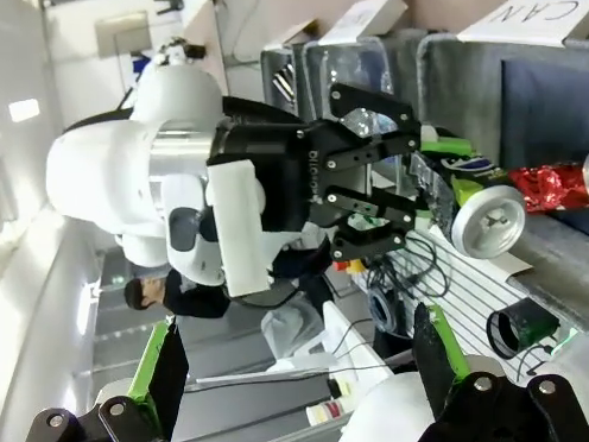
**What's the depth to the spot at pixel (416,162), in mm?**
296 millimetres

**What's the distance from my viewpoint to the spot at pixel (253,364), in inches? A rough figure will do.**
162 inches

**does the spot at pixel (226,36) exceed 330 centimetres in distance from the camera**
No

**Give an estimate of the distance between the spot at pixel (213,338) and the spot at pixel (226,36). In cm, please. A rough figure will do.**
328 centimetres

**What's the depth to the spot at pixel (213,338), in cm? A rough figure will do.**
444 centimetres

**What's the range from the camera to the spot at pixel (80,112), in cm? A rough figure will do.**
480 centimetres

